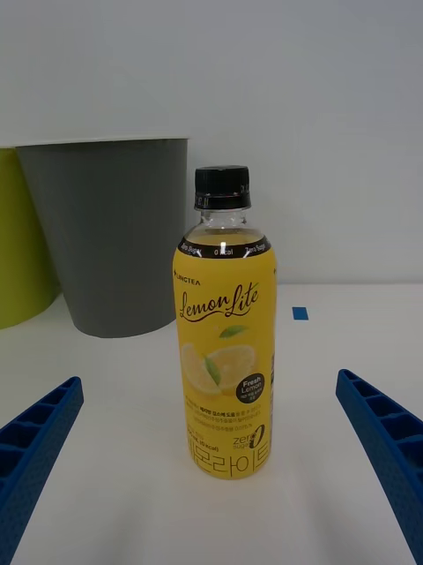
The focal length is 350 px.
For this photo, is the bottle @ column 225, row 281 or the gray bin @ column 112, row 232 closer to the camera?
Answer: The bottle, I think.
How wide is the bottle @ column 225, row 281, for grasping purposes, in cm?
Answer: Just about 5.8 cm.
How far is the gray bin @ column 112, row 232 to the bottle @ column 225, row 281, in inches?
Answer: My estimate is 8.9 in.
